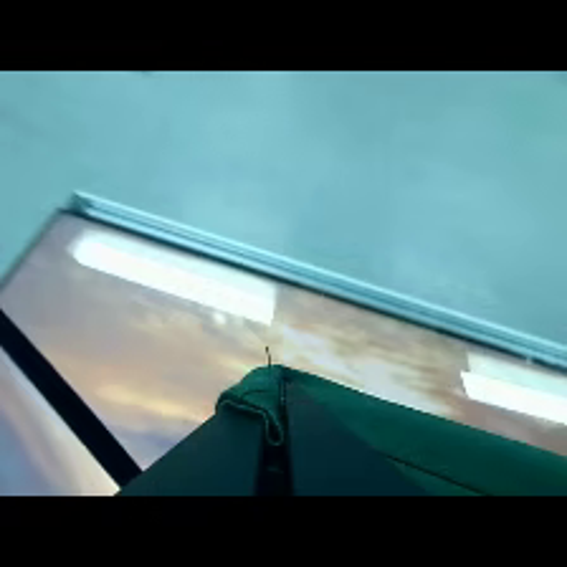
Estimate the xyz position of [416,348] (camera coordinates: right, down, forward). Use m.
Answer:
(0.258, 0.093, 1.033)

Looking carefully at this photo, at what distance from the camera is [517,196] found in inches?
35.18

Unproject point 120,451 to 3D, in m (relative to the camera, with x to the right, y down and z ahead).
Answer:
(-0.185, 0.203, 0.779)

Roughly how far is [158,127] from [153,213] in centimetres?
19.0

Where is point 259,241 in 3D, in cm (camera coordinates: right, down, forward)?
(-0.9, -9.1, 107.3)

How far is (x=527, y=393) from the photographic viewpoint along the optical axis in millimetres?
1014

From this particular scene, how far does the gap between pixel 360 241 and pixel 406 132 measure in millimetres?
227

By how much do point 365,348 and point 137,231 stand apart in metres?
0.44

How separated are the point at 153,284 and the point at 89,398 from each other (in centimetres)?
23.9

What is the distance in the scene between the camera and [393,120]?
834 millimetres

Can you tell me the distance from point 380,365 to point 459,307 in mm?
220

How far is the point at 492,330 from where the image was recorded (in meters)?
1.10

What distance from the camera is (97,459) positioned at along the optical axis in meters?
0.76

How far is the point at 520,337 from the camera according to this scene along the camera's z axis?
109.7 centimetres

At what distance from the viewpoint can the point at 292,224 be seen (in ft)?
3.36

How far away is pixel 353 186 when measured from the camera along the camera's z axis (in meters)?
0.94

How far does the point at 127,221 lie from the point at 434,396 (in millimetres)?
597

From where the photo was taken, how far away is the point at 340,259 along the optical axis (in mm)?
1067
